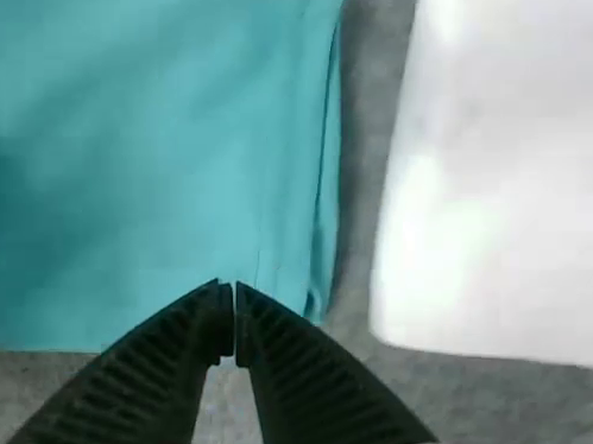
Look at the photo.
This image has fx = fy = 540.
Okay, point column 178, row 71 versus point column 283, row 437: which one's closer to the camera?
That would be point column 283, row 437.

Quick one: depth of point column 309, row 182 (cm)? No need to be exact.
About 21 cm from the camera.

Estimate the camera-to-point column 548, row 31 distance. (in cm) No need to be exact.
Estimated at 18 cm.

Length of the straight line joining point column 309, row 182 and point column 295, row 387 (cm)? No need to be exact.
I get 12 cm.

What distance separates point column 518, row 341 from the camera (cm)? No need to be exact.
Approximately 20 cm.

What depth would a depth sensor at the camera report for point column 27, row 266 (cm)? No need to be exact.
Maybe 22 cm.

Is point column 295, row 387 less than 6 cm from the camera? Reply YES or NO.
NO

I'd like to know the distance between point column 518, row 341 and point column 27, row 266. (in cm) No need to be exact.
I get 19 cm.

